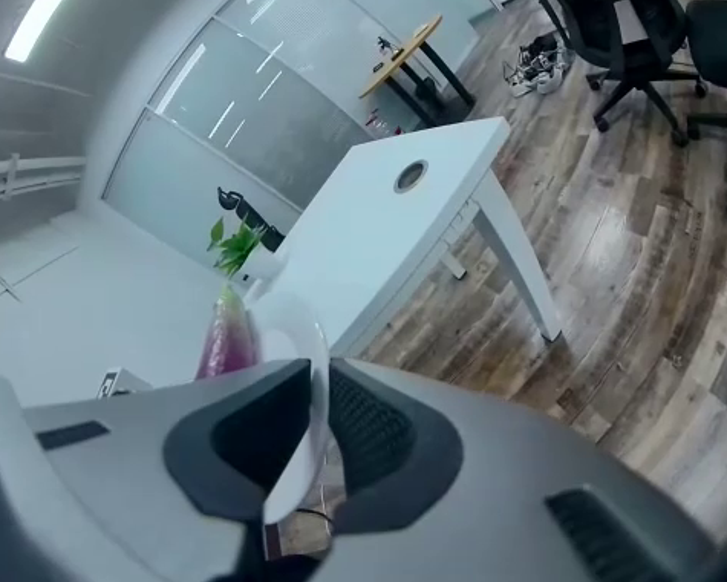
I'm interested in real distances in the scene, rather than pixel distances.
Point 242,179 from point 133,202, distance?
I get 1.24 metres.
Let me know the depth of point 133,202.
Somewhere near 1.56 metres.
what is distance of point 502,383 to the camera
Roughly 0.78 metres.
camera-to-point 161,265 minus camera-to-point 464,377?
About 0.83 metres.
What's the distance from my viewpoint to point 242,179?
Maybe 1.89 metres.
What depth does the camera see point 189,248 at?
2.01 metres, roughly.
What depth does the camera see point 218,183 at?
It's roughly 1.82 metres from the lens.
